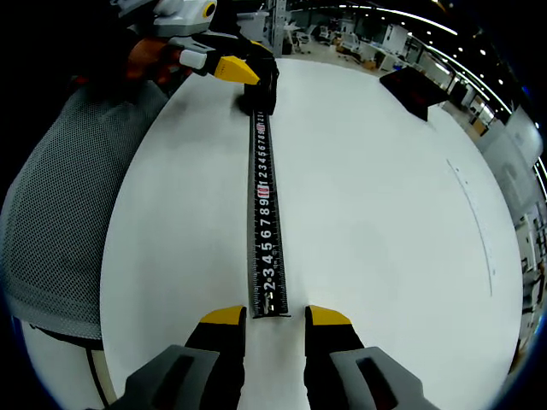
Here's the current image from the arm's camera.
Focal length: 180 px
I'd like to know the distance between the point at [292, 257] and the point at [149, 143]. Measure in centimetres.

~25.3 cm

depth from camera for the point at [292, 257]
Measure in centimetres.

~14.3 cm

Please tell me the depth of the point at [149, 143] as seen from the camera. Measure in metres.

~0.205 m

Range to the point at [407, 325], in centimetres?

~11.5 cm

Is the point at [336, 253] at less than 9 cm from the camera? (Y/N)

N

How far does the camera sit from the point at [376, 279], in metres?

~0.136 m

